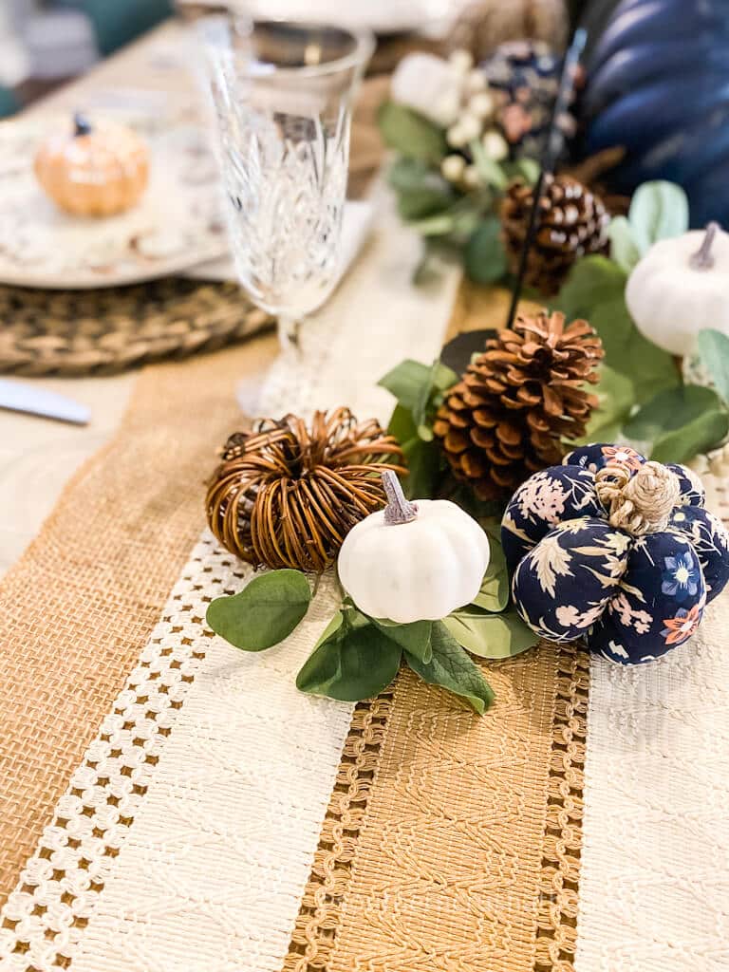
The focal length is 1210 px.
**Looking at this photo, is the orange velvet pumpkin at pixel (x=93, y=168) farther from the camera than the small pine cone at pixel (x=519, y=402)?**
Yep.

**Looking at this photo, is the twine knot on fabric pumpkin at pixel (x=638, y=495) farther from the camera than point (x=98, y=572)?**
Nope.

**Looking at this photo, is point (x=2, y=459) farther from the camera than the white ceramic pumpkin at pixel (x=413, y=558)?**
Yep.

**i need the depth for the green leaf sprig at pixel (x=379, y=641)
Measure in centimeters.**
Close to 54.6 centimeters.

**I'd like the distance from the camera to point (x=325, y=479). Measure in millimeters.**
Estimated at 573 millimeters.

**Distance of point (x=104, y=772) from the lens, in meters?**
Roughly 0.524 meters.

